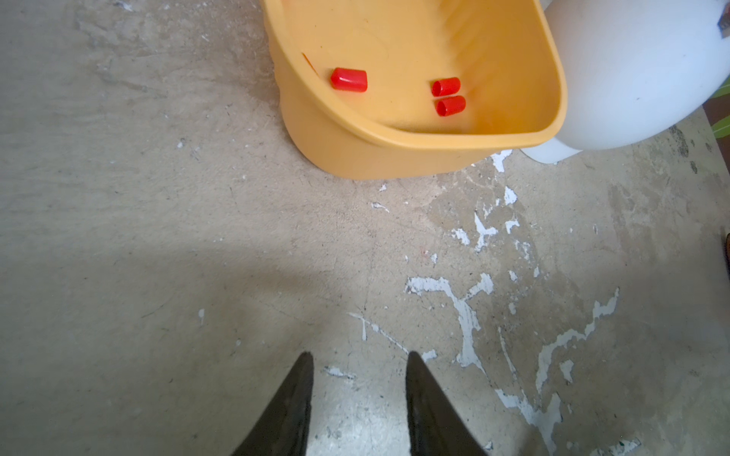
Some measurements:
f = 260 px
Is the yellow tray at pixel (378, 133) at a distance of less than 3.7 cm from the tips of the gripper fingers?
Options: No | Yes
No
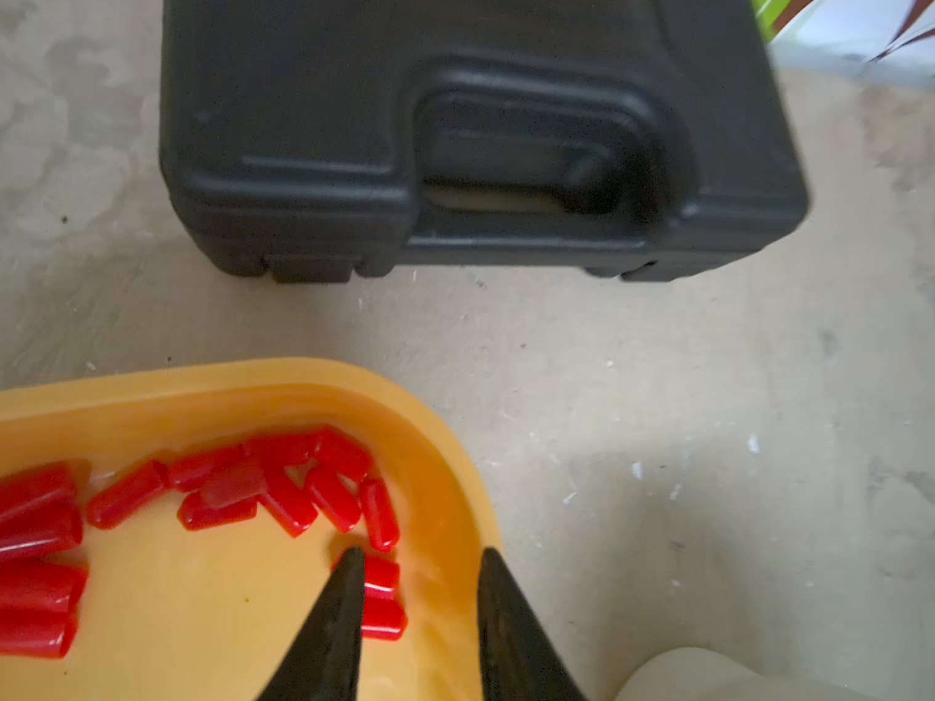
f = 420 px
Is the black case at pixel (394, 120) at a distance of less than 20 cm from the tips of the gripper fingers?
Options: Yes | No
Yes
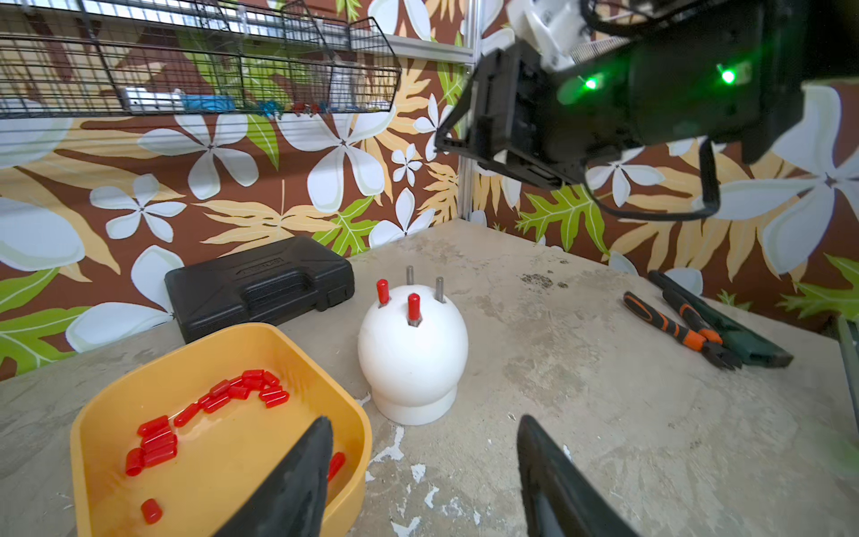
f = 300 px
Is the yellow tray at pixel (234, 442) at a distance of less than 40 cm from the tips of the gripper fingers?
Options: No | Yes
Yes
